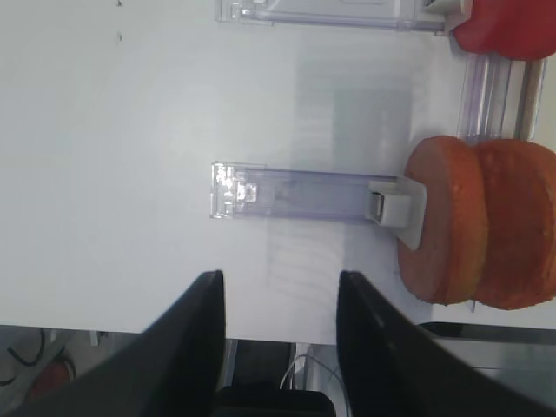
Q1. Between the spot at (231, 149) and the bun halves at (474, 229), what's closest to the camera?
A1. Going with the bun halves at (474, 229).

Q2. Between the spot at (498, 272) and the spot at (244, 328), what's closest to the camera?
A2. Going with the spot at (498, 272).

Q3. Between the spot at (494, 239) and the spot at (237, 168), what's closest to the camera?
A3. Going with the spot at (494, 239).

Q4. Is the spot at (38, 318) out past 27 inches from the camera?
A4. No

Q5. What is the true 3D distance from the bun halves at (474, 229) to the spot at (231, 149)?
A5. Looks like 6.3 inches.

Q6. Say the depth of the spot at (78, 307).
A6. Its depth is about 12.1 inches.

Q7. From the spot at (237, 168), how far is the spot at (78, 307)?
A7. Roughly 6.0 inches.

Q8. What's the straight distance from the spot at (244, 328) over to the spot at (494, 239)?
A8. Roughly 7.0 inches.

